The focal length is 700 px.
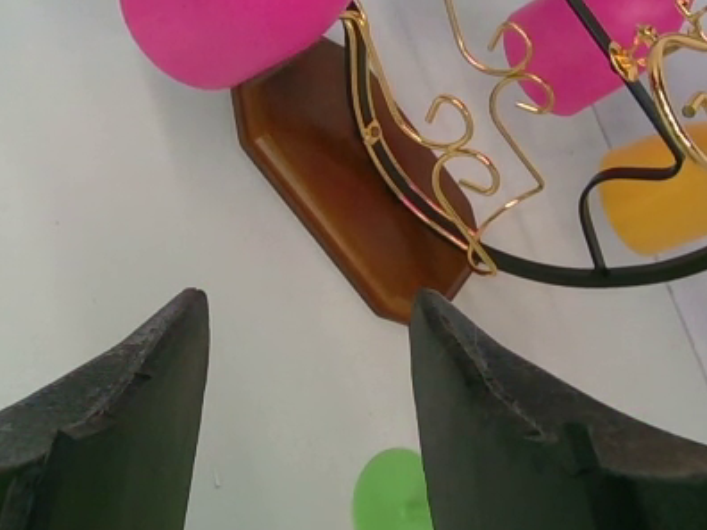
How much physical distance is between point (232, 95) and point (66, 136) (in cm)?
11.8

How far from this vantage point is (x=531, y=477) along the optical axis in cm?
7.1

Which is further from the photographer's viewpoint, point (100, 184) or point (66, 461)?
point (100, 184)

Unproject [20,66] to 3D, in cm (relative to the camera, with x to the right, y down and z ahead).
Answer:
(-18.5, -11.0, 37.1)

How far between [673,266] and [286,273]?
0.231 m

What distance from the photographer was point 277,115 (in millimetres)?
457

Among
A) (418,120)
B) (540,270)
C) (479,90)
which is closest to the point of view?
(540,270)

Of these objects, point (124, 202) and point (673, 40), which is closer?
point (673, 40)

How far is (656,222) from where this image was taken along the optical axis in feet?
1.583

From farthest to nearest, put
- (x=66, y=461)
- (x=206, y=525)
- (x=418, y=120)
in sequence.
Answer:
(x=418, y=120)
(x=206, y=525)
(x=66, y=461)

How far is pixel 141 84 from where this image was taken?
1.361 feet

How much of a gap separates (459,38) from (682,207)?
9.64 inches

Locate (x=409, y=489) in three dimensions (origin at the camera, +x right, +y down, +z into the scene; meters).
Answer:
(0.035, 0.142, 0.455)

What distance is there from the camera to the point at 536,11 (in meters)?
0.440

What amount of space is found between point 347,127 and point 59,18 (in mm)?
201

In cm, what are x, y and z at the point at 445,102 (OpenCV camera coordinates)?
(7.6, -13.5, 57.7)

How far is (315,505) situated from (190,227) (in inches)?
7.02

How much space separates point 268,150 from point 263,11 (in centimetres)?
18.9

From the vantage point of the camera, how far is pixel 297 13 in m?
0.262

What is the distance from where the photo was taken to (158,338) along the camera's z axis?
11.0cm

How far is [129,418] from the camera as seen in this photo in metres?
0.083

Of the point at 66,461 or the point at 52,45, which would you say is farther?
the point at 52,45

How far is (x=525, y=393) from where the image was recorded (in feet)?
0.301
